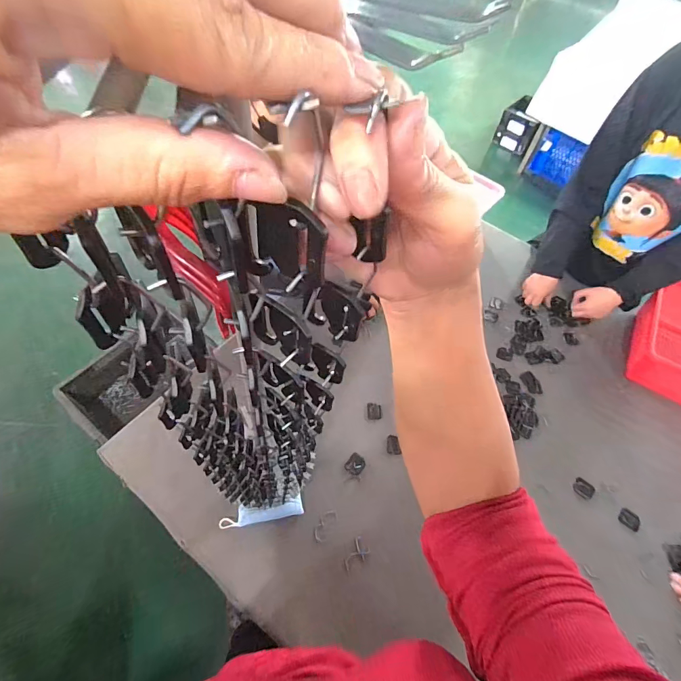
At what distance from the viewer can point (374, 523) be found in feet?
2.409

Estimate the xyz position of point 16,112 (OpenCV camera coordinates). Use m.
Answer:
(-0.056, -0.039, 0.065)

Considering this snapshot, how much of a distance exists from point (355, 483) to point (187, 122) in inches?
30.66

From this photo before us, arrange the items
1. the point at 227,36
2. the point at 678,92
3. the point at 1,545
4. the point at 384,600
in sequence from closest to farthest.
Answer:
the point at 227,36, the point at 384,600, the point at 678,92, the point at 1,545

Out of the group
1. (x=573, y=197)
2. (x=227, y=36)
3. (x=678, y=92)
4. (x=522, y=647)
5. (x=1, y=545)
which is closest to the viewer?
(x=227, y=36)

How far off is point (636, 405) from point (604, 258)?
0.403 meters

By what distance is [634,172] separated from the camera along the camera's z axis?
0.892 metres

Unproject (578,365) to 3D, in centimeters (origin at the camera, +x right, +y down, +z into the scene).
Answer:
(64.4, 6.9, 101.9)

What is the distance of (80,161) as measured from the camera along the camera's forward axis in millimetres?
72

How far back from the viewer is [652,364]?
94.7cm

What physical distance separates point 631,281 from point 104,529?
6.048 feet

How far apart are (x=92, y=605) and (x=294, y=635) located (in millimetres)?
998

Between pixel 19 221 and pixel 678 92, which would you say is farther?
pixel 678 92

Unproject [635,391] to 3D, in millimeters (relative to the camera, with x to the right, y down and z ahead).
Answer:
(789, 136, 1005)

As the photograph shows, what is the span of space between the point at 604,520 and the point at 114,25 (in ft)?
3.458

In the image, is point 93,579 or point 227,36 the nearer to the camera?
point 227,36

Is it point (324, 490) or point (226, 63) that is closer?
point (226, 63)

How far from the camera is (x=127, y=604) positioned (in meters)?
1.237

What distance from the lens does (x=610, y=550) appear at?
778mm

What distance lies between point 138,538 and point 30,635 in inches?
13.71

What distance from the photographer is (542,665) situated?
198mm

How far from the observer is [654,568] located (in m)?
0.761

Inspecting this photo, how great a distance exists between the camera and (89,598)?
1.232 m
